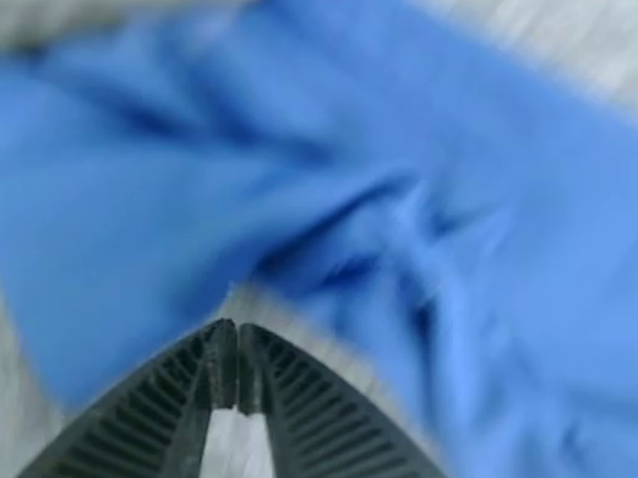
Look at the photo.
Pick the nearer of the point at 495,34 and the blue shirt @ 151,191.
The blue shirt @ 151,191

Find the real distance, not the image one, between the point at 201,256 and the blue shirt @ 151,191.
2.1 cm

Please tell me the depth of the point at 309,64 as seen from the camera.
16.0 cm

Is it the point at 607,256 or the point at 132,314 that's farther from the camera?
The point at 607,256

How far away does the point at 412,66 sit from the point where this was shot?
16.0 cm

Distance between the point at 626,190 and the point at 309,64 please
9.2 cm

